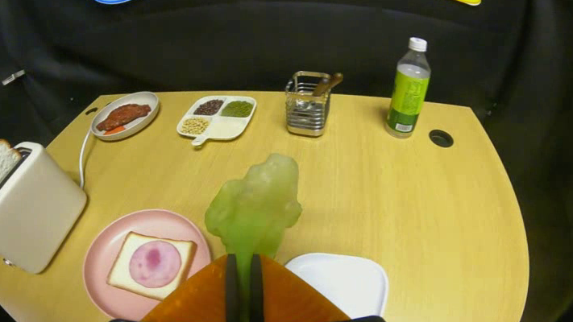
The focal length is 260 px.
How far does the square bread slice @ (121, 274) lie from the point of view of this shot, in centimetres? Approximately 27.0 centimetres.
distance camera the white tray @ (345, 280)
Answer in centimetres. It's 27.7 centimetres away.
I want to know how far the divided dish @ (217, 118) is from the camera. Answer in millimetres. The depth is 536 millimetres.
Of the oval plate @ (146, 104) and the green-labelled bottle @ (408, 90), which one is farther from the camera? The oval plate.
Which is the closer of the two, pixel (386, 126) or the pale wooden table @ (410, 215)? The pale wooden table @ (410, 215) is closest.
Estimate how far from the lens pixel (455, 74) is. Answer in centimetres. Approximately 58.7 centimetres.
